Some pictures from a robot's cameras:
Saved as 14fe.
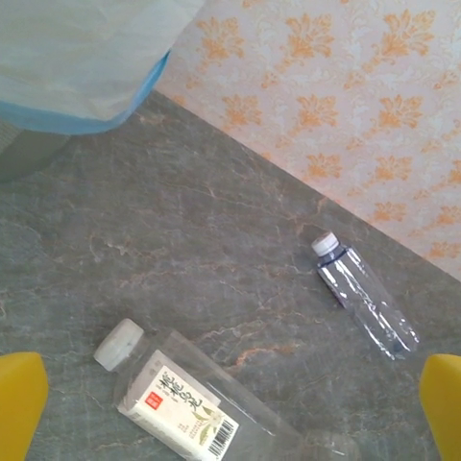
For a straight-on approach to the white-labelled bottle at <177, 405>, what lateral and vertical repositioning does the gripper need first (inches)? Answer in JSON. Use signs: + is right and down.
{"right_in": -1.6, "down_in": 6.7}
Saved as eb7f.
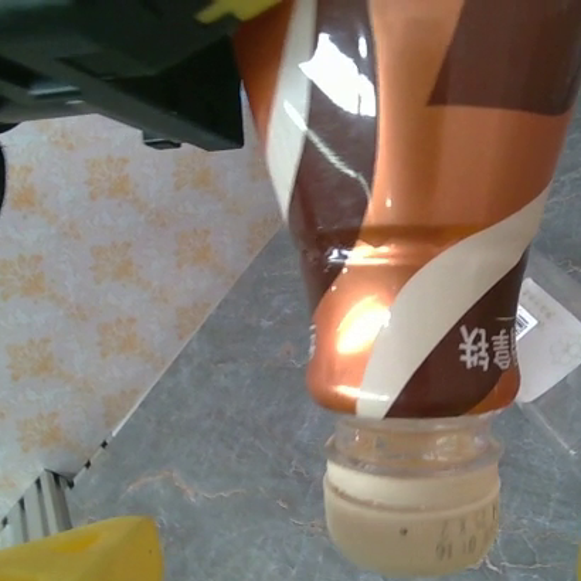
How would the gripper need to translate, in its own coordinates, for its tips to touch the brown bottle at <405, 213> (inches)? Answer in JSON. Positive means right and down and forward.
{"right_in": 0.2, "down_in": -2.1, "forward_in": 0.4}
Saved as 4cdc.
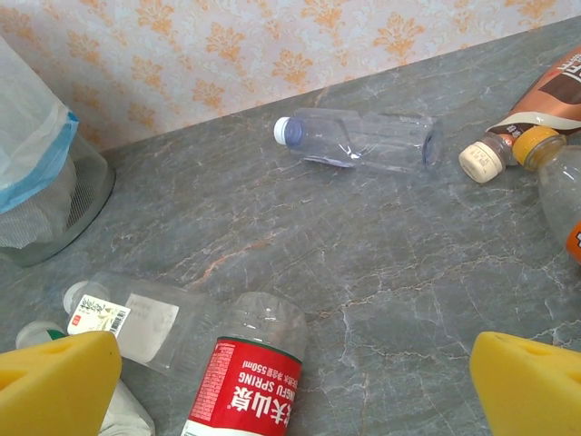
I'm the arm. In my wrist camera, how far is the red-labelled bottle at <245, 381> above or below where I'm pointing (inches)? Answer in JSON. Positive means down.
{"down_in": 4.7}
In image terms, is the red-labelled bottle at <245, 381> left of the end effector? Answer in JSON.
{"value": true}
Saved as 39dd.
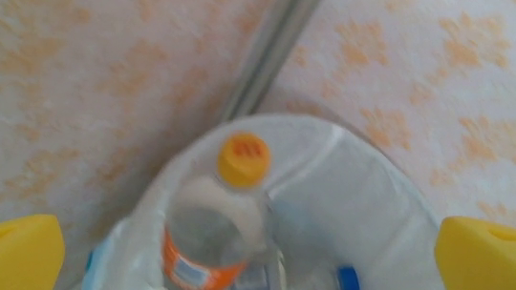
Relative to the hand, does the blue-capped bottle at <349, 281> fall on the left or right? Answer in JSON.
{"value": "right"}
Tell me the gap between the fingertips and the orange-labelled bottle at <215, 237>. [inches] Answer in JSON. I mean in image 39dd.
{"value_in": 7.0}
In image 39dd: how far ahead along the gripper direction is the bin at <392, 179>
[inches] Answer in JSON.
{"value_in": 8.9}
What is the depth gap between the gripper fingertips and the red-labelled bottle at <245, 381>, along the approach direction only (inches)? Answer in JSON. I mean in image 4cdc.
{"value_in": 3.4}
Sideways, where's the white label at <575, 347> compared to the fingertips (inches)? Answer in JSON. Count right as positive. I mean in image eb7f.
{"right_in": 4.8}
